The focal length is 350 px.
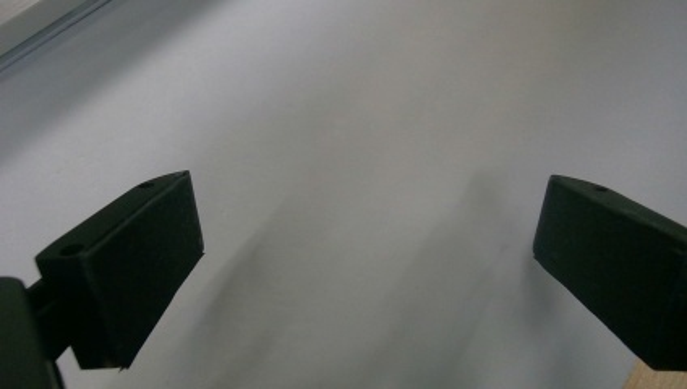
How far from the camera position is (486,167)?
126 millimetres

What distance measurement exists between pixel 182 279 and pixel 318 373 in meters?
0.048

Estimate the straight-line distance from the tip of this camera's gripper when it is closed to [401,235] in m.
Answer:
0.016

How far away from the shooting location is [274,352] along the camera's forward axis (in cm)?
10.4

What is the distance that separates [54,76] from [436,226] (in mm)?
172

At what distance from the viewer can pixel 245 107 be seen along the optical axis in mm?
141

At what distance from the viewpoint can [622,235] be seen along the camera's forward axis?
68 mm

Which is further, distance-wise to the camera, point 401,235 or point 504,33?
point 504,33

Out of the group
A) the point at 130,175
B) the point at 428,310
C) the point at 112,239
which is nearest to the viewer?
the point at 112,239

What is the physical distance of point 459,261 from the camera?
0.369 feet

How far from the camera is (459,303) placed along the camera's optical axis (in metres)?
0.107

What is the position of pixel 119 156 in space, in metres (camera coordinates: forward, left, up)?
(0.135, 0.086, 0.015)

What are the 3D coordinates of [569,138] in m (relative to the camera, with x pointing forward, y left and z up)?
(0.129, -0.084, 0.021)

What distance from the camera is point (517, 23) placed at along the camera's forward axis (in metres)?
0.153

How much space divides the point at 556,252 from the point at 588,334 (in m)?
0.037

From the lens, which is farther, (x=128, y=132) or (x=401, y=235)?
(x=128, y=132)

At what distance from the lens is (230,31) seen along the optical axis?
158 millimetres

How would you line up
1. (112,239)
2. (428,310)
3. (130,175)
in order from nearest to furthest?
(112,239) < (428,310) < (130,175)

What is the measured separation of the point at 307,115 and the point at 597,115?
111 mm

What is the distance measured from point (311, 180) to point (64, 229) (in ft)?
0.294

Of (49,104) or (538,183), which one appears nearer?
(538,183)

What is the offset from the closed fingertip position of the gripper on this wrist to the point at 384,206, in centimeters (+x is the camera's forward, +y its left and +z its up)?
(1.0, -0.4, -0.2)

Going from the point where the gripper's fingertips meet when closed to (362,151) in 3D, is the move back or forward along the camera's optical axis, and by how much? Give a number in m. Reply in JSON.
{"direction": "forward", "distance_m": 0.019}

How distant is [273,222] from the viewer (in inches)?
4.76

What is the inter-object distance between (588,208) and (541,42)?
4.10 inches

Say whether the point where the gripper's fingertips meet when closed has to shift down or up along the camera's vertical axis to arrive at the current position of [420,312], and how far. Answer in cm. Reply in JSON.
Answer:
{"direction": "down", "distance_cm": 3.4}

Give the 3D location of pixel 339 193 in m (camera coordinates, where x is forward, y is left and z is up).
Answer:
(0.124, 0.001, 0.000)
